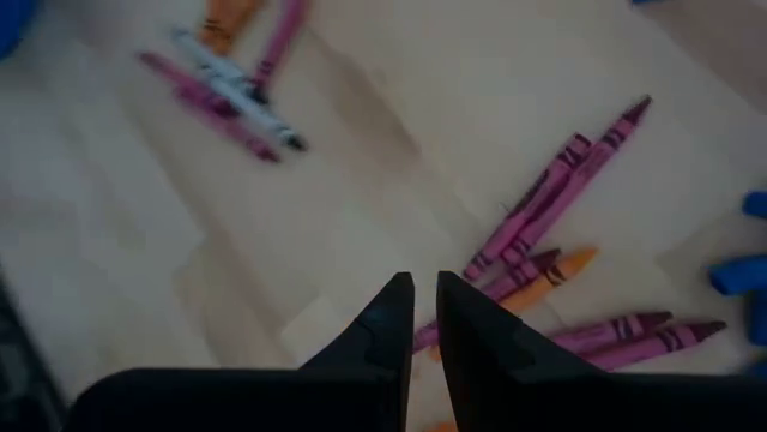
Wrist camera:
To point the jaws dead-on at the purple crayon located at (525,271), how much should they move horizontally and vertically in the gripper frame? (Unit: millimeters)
It's 55 millimeters right and 32 millimeters down in the gripper's frame.
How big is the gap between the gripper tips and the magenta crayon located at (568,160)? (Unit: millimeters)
Looks like 109 millimeters.
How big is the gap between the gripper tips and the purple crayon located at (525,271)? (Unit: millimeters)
Looks like 92 millimeters.
